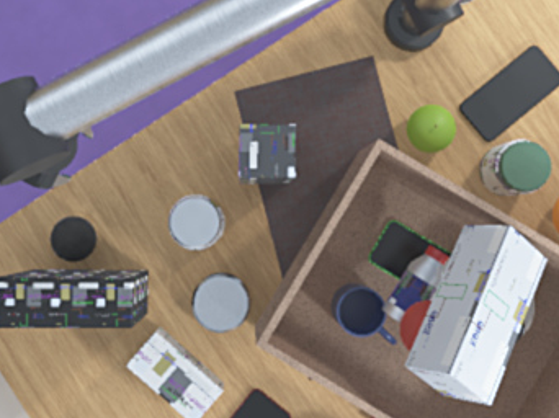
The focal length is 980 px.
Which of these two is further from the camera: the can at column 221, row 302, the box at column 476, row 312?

The can

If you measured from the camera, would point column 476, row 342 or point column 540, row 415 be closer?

Point column 476, row 342

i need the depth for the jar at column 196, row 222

4.3 ft

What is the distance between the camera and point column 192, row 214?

4.3 ft

